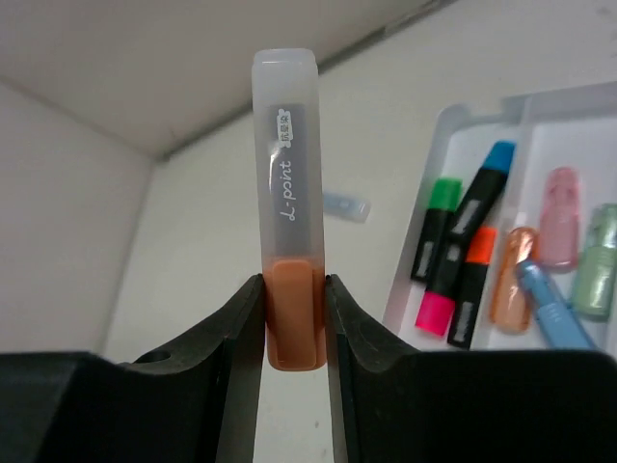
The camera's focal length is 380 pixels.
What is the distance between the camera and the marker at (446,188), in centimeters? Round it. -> 36 cm.
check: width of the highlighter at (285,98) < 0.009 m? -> No
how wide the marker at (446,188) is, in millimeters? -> Just about 22 mm.
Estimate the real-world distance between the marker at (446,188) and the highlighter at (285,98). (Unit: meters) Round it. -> Roughly 0.27 m in a straight line.
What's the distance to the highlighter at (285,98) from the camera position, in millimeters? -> 125 mm from the camera.
